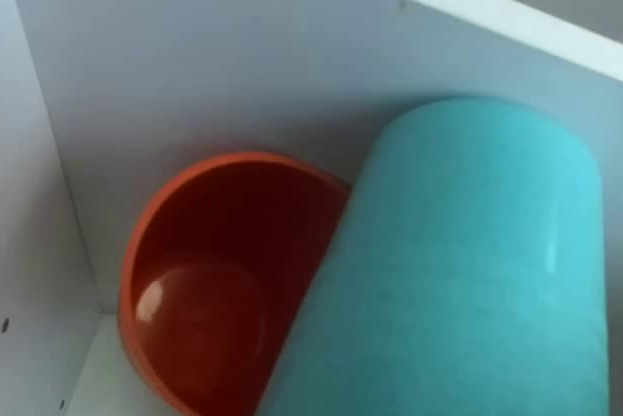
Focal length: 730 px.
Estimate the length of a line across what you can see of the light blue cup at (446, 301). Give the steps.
Actual span ≈ 6.5 cm
Edges: (328, 250), (607, 370)
Span in pixels = √((607 − 328)² + (370 − 250)²) = 304 px
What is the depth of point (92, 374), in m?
0.364
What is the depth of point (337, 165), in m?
0.205
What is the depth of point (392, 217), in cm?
15.5
